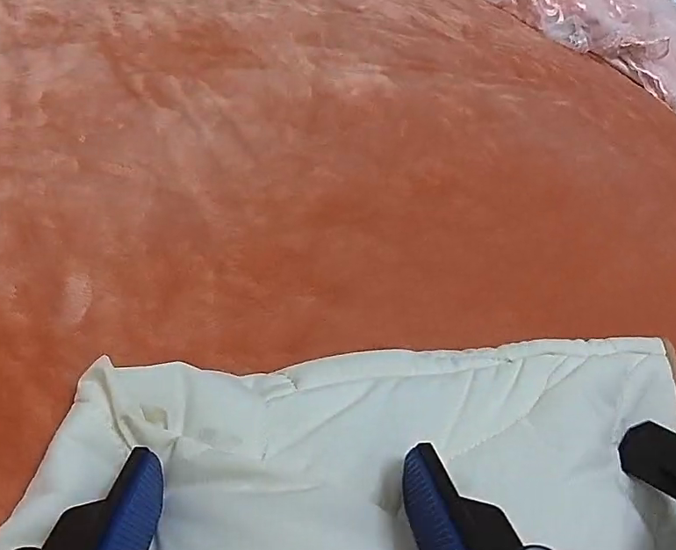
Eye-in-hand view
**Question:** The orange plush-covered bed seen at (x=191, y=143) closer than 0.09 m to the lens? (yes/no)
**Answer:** No

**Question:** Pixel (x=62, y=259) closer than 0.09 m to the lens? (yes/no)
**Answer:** No

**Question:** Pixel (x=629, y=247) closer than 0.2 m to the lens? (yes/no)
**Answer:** No

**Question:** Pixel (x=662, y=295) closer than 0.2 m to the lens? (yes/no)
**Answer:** No

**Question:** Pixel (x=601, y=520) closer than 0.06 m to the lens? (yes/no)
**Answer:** No

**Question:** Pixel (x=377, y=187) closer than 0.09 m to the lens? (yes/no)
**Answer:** No

